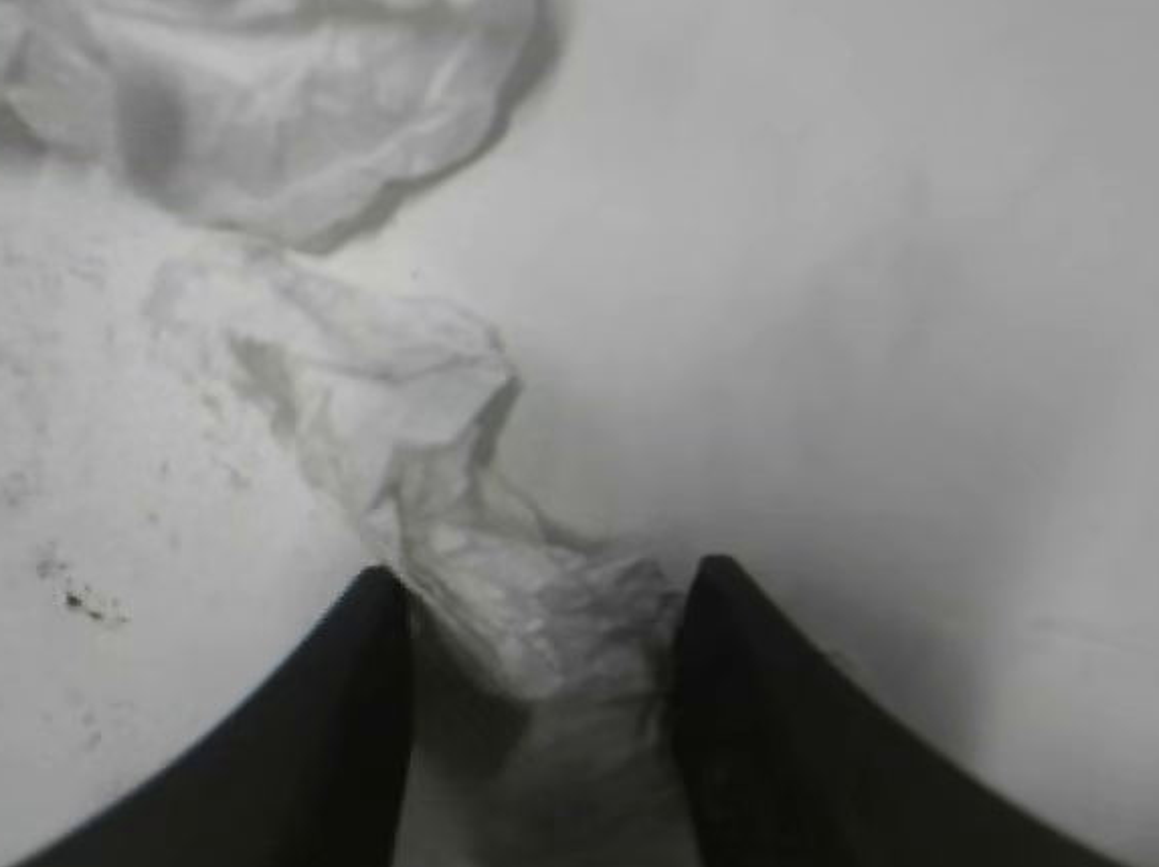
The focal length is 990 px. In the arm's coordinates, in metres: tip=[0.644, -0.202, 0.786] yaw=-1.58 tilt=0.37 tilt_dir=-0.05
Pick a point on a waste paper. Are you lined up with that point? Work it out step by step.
Waste paper: pixel (514, 599)
Spot straight below the gripper: (549, 648)
Offset right in the image ≈ -0.004 m
Offset up in the image ≈ 0.007 m
Image right, in the arm's axes = (cos(yaw), sin(yaw)) = (cos(-1.58), sin(-1.58)) = (-0.009, -1.000)
Image up, in the arm's axes = (-sin(yaw), cos(yaw)) = (1.000, -0.009)
Move = offset right × image right + offset up × image up = -0.004 × (-0.009, -1.000) + 0.007 × (1.000, -0.009) = (0.007, 0.004) m
New position = tip + move = (0.644, -0.202) + (0.007, 0.004) = (0.651, -0.198) m
Distance to move = √(0.007² + 0.004²) = 0.008 m
Lined up (within 0.02 m)? 0.008 < 0.02, so yes
